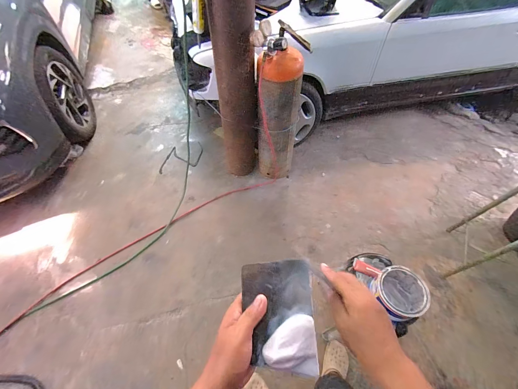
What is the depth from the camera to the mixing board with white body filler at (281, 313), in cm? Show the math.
Opposite edges: (289, 259), (299, 374)
Real span across the view ≈ 15.6 cm
Span in the image = √((299 − 289)² + (374 − 259)²) = 115 px
Focal length ≈ 250 px
Depth = focal length × real span ÷ span in the image = 250 × 15.6 ÷ 115 = 33.9 cm
